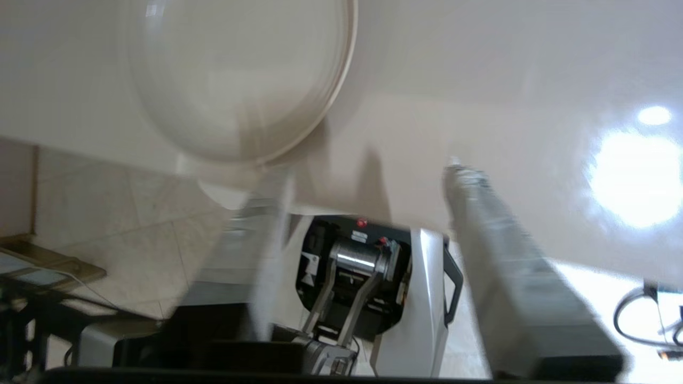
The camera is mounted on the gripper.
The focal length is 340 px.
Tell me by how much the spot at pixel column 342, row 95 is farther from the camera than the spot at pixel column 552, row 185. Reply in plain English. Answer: 3.4 cm, approximately.
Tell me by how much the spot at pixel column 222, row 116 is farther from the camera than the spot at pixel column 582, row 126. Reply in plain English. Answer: 7.4 cm, approximately.
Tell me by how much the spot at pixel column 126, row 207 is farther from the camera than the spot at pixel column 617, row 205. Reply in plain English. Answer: 133.5 cm, approximately.
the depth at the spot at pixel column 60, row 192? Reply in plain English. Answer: Maybe 165.0 cm.
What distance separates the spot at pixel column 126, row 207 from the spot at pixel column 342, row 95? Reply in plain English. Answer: 162.7 cm
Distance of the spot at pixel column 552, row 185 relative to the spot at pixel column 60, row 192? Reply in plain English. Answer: That's roughly 208.3 cm.
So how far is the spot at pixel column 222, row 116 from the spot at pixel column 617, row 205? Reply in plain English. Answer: They're about 28.1 cm apart.
